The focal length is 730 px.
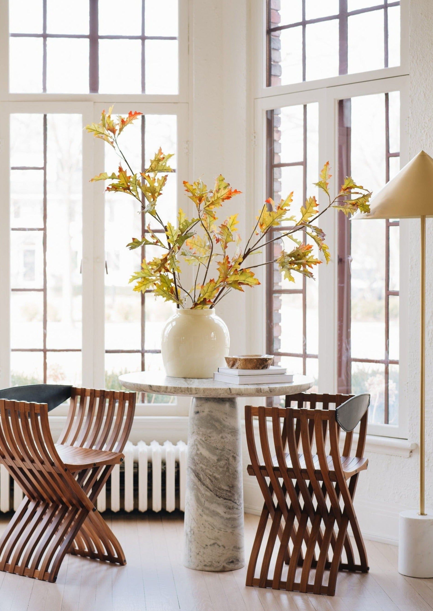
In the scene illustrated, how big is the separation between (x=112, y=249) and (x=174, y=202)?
50 cm

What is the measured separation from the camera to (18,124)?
15.3 feet

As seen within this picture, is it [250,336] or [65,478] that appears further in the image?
[250,336]

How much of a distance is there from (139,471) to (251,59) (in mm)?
2626

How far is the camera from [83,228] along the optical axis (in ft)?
15.3

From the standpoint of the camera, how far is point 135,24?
4727 millimetres

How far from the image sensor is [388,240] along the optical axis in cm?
414

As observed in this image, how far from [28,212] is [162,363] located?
135cm

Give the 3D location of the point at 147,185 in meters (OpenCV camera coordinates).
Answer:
(-0.34, -0.59, 3.58)

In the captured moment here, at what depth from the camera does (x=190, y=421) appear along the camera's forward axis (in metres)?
3.54

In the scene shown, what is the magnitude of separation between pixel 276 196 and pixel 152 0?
152 centimetres

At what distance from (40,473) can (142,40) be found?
2842 millimetres

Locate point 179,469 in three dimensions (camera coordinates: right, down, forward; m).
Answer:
(-0.22, 1.00, 4.46)

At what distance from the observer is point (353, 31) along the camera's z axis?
424 cm

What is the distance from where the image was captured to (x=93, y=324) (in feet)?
15.3

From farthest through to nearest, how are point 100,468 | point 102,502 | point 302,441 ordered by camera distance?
point 102,502 → point 100,468 → point 302,441

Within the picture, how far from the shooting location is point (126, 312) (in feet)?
15.5

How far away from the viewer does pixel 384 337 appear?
4165mm

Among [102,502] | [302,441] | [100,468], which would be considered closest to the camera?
[302,441]

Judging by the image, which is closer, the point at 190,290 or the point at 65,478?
the point at 65,478

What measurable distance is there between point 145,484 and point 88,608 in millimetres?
1340

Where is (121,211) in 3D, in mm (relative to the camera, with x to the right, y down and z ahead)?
(-612, -605, 4711)

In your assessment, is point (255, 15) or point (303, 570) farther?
point (255, 15)
